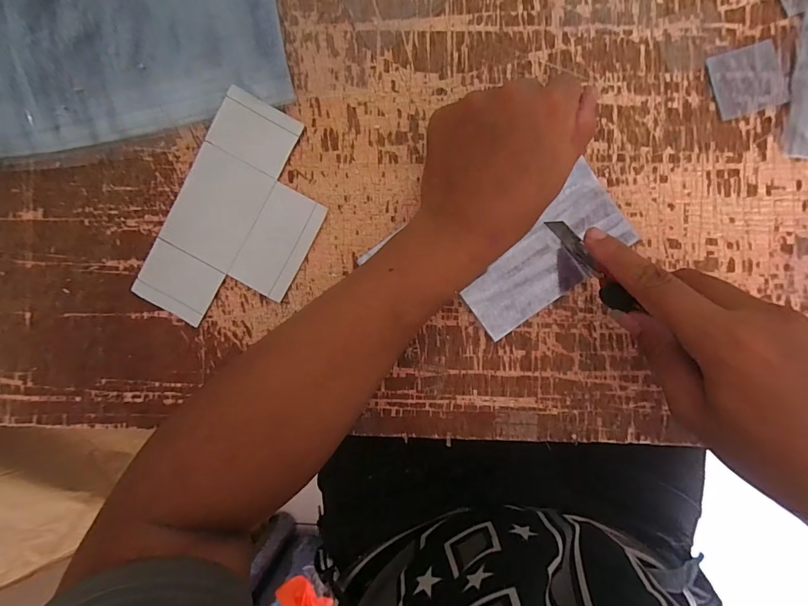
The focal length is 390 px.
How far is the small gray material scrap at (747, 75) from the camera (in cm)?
27.6
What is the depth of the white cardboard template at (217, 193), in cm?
29.2
